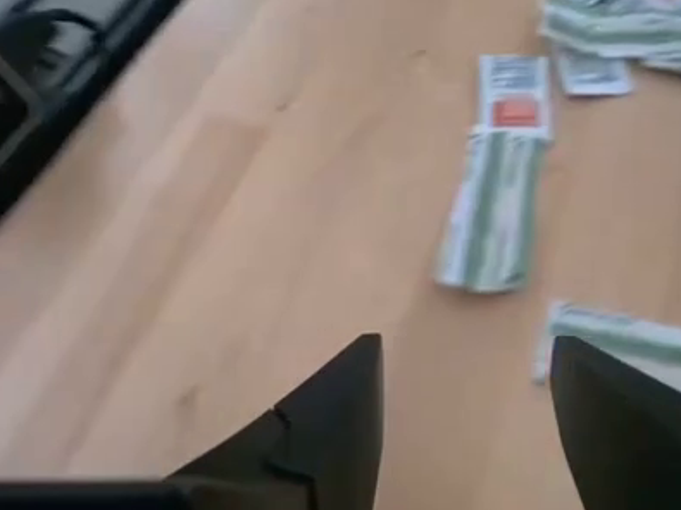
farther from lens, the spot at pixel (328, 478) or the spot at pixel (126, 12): the spot at pixel (126, 12)
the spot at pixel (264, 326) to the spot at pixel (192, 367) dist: 1.2 in
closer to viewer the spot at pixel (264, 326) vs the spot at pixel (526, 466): the spot at pixel (526, 466)
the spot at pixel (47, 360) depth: 9.0 in
